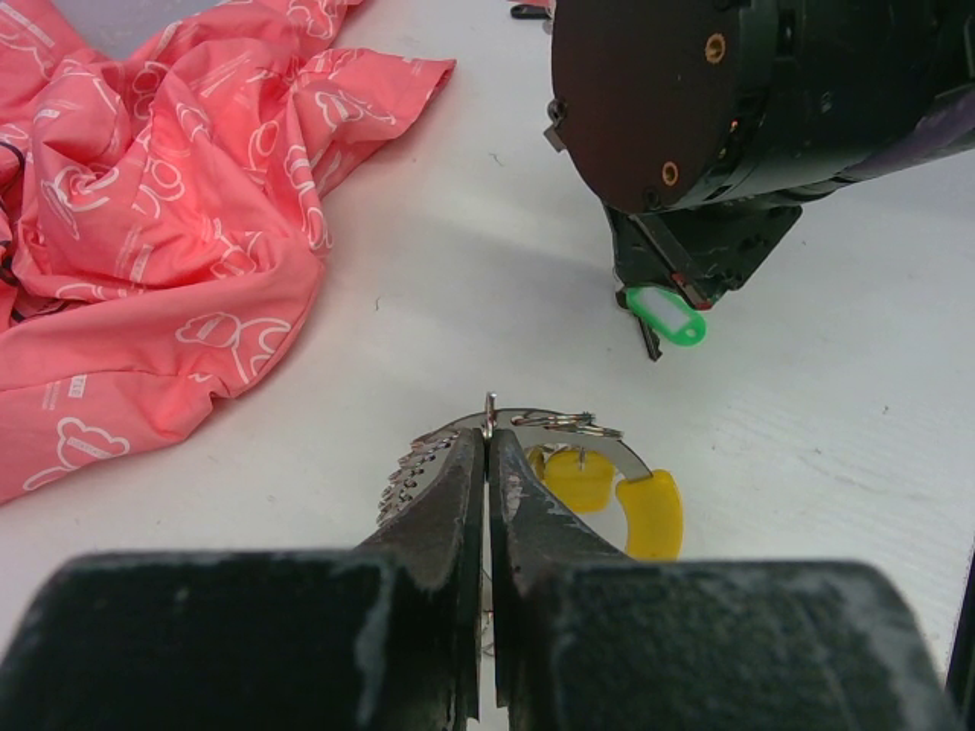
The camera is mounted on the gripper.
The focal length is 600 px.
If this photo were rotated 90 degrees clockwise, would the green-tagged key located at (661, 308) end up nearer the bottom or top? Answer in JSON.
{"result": "bottom"}
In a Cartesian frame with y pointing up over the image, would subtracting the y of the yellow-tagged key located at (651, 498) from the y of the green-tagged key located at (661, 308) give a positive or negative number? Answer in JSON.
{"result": "positive"}
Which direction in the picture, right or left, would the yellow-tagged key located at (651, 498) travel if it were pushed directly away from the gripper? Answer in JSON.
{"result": "right"}
